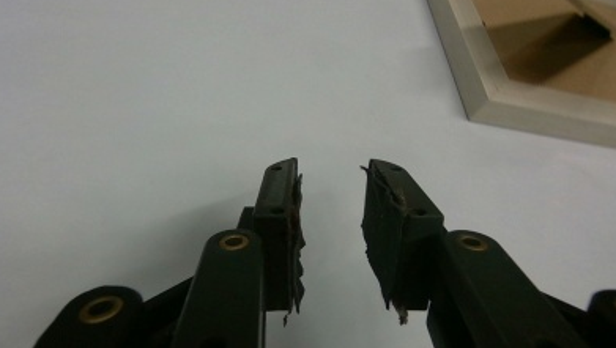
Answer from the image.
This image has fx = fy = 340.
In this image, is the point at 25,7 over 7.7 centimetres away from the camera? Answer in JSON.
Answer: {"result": true}
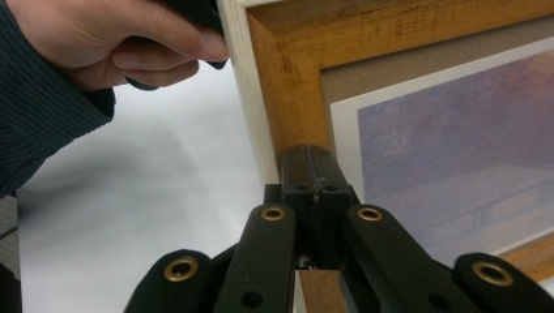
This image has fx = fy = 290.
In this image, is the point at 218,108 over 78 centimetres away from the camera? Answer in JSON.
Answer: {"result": false}
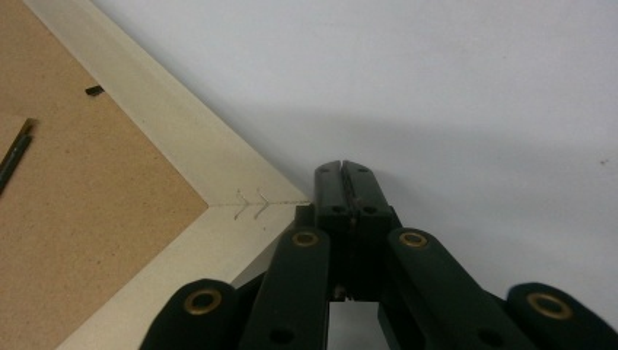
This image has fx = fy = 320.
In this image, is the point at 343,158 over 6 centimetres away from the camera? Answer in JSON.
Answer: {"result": true}
